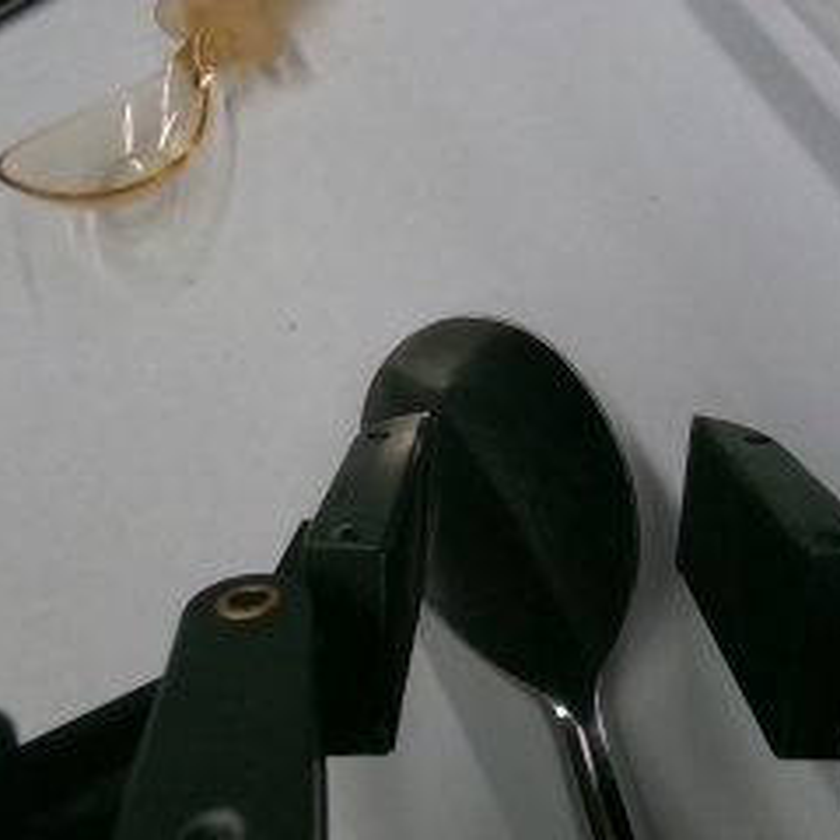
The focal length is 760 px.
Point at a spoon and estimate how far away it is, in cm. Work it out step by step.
Location: (530, 572)
Endpoints: (437, 614), (635, 544)
Apparent size = √((635 - 437)² + (614 - 544)²) = 210 px
True size ≈ 2.6 cm
Depth = focal length · true size / apparent size = 760 · 2.6 / 210 = 9.4 cm
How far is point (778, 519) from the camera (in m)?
0.071
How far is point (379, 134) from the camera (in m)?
0.145
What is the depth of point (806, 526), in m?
0.070
